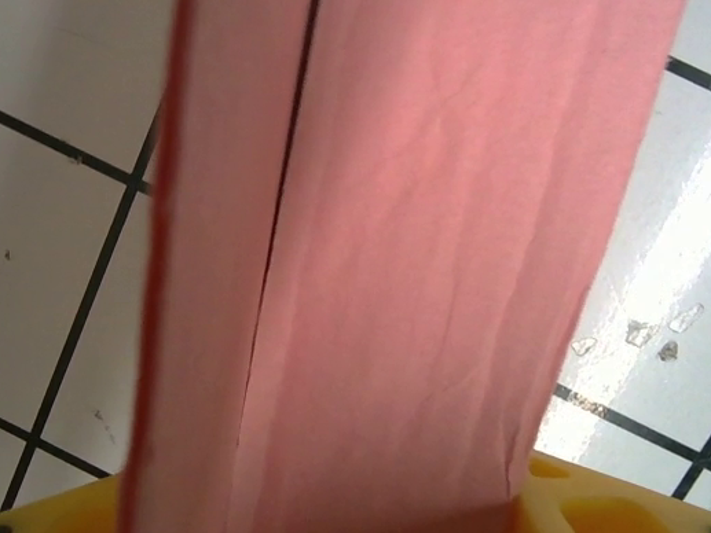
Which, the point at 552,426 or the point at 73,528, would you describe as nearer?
the point at 73,528

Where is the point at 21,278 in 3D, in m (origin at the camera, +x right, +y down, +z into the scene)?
(-0.113, 0.004, 0.181)

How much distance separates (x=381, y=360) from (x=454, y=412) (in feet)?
0.038

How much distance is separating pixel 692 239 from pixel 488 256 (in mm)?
126

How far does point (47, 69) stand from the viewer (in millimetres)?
171

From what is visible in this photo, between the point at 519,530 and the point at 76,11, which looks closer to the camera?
the point at 519,530

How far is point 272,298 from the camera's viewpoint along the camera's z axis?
0.067m

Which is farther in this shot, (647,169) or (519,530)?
(647,169)

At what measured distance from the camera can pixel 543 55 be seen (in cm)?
6.2

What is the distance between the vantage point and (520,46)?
62mm

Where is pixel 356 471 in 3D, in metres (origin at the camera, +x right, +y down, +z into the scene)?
(0.000, 0.027, 0.072)

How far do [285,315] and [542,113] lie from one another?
0.039 metres

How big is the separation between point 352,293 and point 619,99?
3.8 cm

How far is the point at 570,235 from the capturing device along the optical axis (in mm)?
65

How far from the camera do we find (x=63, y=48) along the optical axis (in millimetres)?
170

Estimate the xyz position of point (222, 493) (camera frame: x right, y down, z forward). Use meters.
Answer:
(-0.018, 0.031, 0.073)

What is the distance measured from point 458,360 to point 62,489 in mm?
183

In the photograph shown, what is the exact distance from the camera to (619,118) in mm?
62

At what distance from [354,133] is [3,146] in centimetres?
16.3

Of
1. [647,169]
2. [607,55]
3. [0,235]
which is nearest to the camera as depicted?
[607,55]

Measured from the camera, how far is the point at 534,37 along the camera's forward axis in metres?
0.062

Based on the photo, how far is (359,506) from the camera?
7.3cm

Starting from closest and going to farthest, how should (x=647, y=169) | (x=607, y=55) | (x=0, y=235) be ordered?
(x=607, y=55) → (x=647, y=169) → (x=0, y=235)
